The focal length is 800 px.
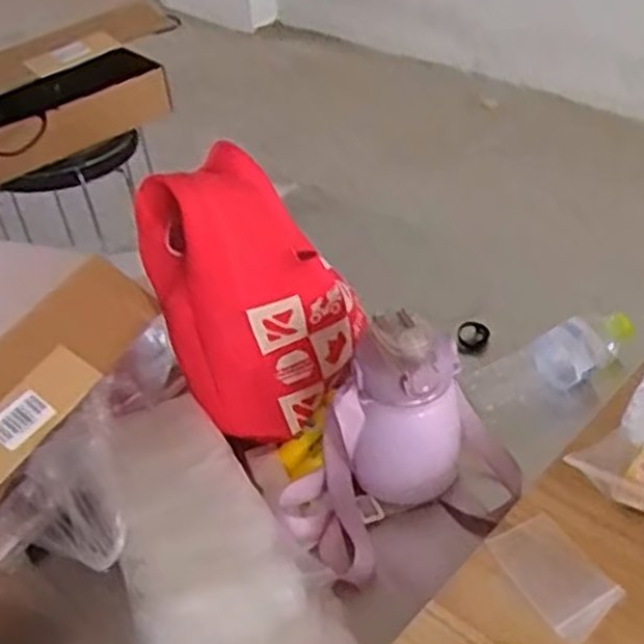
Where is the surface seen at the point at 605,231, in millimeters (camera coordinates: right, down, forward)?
(756, -237, 2086)

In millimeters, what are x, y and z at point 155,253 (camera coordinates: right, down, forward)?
(-143, -57, 725)

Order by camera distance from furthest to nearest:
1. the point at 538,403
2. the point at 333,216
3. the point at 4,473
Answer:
the point at 333,216, the point at 538,403, the point at 4,473

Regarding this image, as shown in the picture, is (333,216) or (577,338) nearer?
(577,338)

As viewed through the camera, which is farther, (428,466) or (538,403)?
(538,403)

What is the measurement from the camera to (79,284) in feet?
2.458

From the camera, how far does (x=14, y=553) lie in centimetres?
72.4

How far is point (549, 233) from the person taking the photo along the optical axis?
83.14 inches

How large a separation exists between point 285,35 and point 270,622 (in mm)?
2174

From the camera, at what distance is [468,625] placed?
0.588 metres

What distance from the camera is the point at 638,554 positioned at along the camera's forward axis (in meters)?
0.618

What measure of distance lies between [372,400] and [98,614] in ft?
1.027

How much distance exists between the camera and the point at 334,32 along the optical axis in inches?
100.65

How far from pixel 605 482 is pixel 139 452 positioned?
41.9 cm

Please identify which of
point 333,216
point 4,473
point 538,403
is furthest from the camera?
point 333,216

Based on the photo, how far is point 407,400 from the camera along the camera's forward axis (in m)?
0.677

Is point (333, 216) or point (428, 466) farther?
point (333, 216)

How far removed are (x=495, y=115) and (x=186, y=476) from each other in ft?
5.391

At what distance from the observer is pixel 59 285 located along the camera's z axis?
0.744m

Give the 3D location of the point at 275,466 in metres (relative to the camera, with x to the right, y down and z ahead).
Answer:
(-0.043, 0.144, 0.778)

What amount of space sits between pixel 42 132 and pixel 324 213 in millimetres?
433

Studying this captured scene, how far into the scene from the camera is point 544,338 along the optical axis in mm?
833

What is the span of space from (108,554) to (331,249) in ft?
2.094
